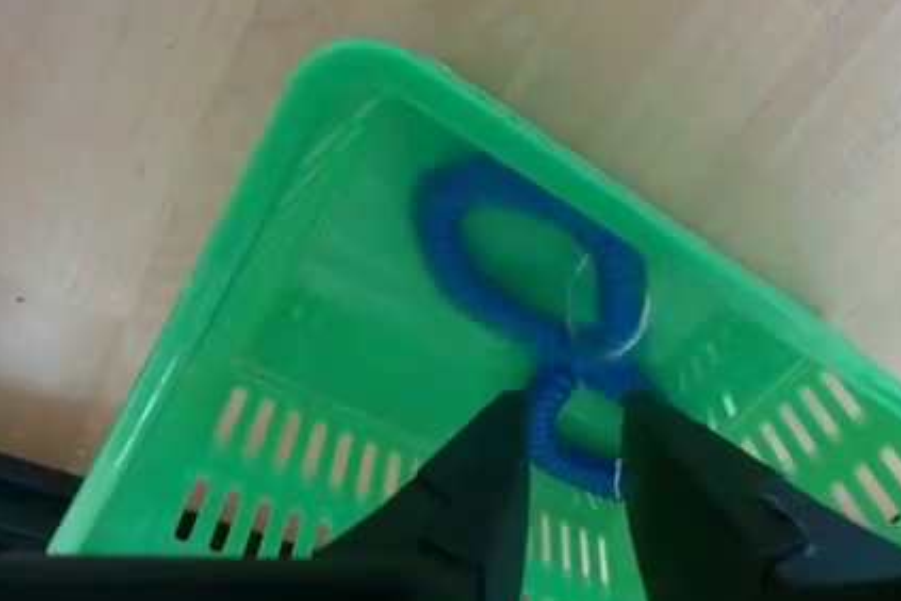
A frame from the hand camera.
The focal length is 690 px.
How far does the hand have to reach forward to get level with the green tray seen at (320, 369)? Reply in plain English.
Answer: The approach depth from the fingertips to the green tray seen at (320, 369) is about 5.6 centimeters.
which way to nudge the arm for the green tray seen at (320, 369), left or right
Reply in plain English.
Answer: From the hand's current position, the green tray seen at (320, 369) is to the left.
